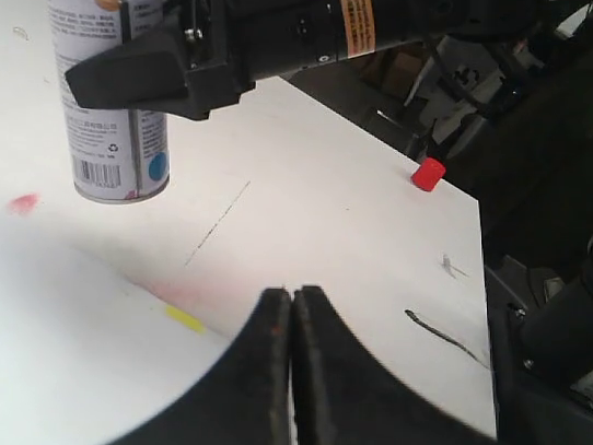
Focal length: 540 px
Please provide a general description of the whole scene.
A black robotic arm extends over a white surface bearing coloured marks, with its gripper around a printed cylindrical can. A small red object rests near the far edge of the surface, and dark shapes are visible beyond it.
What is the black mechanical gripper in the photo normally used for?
Grasping and moving objects
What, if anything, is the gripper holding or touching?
A cylindrical can with printed text
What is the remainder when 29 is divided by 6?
The remainder is 5.
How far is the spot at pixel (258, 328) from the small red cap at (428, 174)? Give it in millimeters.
Roughly 679 millimeters
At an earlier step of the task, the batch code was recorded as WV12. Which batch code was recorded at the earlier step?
The recorded batch code was WV12.
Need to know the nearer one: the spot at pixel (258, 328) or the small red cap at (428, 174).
The spot at pixel (258, 328)
